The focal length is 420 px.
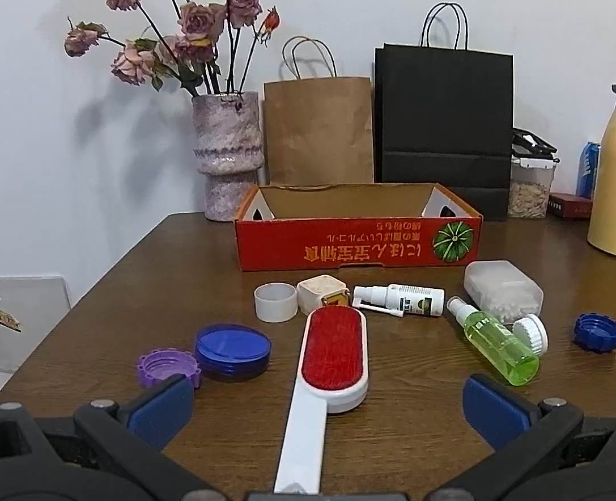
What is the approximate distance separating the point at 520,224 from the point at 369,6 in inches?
20.48

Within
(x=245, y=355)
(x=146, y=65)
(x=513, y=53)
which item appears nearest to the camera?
(x=245, y=355)

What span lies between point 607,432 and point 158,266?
1.930 ft

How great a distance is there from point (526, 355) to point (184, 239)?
56.4cm

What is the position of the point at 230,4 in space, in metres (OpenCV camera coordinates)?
(-0.125, -0.386, 0.575)

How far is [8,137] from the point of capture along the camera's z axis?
836 mm

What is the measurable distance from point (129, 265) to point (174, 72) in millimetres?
346

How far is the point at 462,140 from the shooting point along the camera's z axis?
0.72 metres

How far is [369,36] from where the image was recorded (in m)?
0.76

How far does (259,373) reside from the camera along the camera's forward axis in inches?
13.59

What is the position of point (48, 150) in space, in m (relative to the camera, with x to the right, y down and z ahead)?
(-0.619, -0.243, 0.852)

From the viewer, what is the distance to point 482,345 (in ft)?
1.13

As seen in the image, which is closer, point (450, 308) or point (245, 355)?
point (245, 355)

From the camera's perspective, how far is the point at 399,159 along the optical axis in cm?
73.7

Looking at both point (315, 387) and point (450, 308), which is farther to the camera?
point (450, 308)

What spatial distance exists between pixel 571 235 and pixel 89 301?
2.588ft

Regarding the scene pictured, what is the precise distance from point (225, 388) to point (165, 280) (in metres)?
0.25

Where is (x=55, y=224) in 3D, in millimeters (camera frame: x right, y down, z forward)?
(-627, -70, 915)

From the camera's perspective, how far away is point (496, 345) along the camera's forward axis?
325 mm

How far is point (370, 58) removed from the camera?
0.78 metres

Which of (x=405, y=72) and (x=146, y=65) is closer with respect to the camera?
(x=146, y=65)

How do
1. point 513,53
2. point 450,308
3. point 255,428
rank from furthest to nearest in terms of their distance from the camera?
1. point 513,53
2. point 450,308
3. point 255,428

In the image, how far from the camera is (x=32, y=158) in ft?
2.81
